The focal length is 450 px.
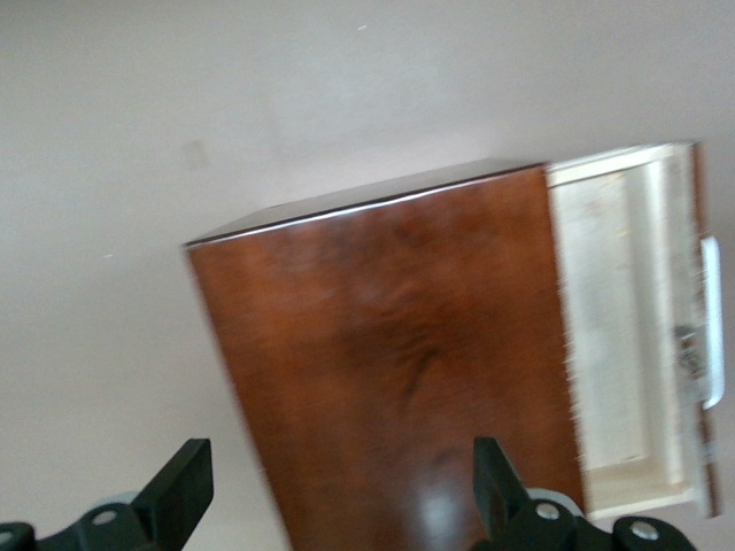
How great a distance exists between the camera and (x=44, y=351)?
1.879 feet

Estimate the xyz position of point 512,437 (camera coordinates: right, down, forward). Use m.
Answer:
(0.110, 0.122, 0.343)

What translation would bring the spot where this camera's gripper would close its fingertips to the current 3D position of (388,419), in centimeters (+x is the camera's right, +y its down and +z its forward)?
(2.4, 4.5, 17.9)

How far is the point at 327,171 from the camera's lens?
19.58 inches

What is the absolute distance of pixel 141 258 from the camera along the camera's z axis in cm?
53.4

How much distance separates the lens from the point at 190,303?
54.8 cm

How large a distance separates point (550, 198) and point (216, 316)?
249 millimetres

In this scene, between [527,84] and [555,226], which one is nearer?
[555,226]

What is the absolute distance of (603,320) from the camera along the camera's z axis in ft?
1.335

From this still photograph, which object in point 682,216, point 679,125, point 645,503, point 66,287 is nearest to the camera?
point 682,216

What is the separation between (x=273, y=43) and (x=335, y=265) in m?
0.293

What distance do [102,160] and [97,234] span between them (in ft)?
0.291

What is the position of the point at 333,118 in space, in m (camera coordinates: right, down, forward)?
(-0.041, -0.175, 0.482)

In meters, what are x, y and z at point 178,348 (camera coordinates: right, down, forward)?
(-0.245, 0.087, 0.565)

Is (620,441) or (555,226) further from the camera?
(620,441)

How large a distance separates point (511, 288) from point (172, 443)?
0.519 metres

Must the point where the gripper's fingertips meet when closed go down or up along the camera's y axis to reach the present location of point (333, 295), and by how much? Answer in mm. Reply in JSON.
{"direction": "up", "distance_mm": 52}

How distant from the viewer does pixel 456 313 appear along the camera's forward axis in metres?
0.318

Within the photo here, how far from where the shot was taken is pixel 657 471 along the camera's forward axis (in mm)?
423

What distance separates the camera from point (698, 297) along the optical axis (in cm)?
34.1

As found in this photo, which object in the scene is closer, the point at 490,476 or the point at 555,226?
the point at 490,476

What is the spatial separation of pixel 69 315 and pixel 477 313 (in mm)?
516

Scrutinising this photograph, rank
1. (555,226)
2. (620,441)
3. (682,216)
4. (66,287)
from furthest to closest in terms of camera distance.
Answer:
(66,287)
(620,441)
(682,216)
(555,226)

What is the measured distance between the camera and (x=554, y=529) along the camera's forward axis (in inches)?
3.81

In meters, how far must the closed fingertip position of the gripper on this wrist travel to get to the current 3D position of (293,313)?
0.169

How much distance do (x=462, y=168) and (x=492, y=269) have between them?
15.1 cm

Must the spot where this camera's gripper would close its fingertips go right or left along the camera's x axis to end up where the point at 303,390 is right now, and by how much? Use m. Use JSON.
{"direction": "left", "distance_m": 0.041}
